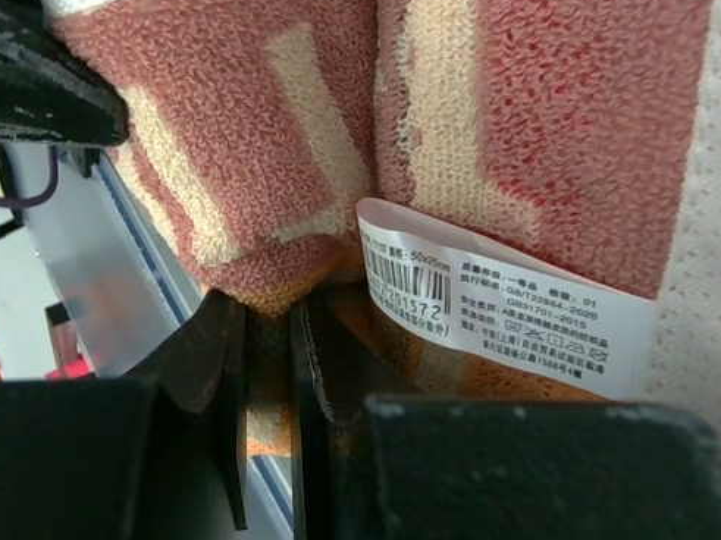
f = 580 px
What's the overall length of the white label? 4.5 cm
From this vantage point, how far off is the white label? 8.2 cm
